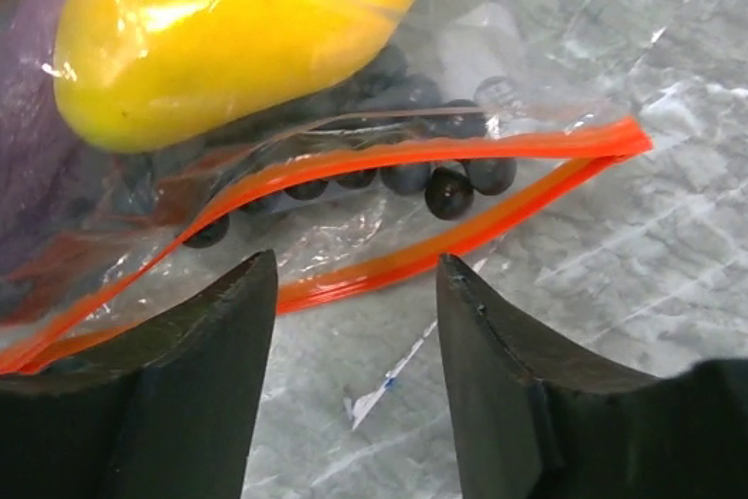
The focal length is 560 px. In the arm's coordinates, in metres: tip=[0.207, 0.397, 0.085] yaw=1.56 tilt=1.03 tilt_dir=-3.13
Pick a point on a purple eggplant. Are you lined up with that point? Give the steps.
Purple eggplant: pixel (24, 180)
Where the gripper would land if it went straight down: (369, 274)
Gap right in the picture ≈ -0.097 m
Gap up in the picture ≈ 0.026 m
Picture right, in the arm's axes = (cos(yaw), sin(yaw)) = (cos(1.56), sin(1.56)) = (0.011, 1.000)
Picture up, in the arm's axes = (-sin(yaw), cos(yaw)) = (-1.000, 0.011)
Move = gap right * picture right + gap up * picture up = -0.097 * (0.011, 1.000) + 0.026 * (-1.000, 0.011) = (-0.027, -0.097) m
New position = tip + move = (0.207, 0.397) + (-0.027, -0.097) = (0.180, 0.300) m
Length of the move = sqrt((-0.027)^2 + (-0.097)^2) = 0.101 m
Lined up (within 0.02 m)? 0.101 >= 0.02, so no
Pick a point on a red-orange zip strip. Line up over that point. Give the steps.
Red-orange zip strip: pixel (594, 150)
Where the gripper would land if it went straight down: (369, 274)
Gap right in the picture ≈ 0.071 m
Gap up in the picture ≈ 0.035 m
Picture right, in the arm's axes = (cos(yaw), sin(yaw)) = (cos(1.56), sin(1.56)) = (0.011, 1.000)
Picture up, in the arm's axes = (-sin(yaw), cos(yaw)) = (-1.000, 0.011)
Move = gap right * picture right + gap up * picture up = 0.071 * (0.011, 1.000) + 0.035 * (-1.000, 0.011) = (-0.034, 0.071) m
New position = tip + move = (0.207, 0.397) + (-0.034, 0.071) = (0.173, 0.468) m
Length of the move = sqrt((-0.034)^2 + 0.071^2) = 0.079 m
Lined up to begin with (within 0.02 m)? 0.079 >= 0.02, so no
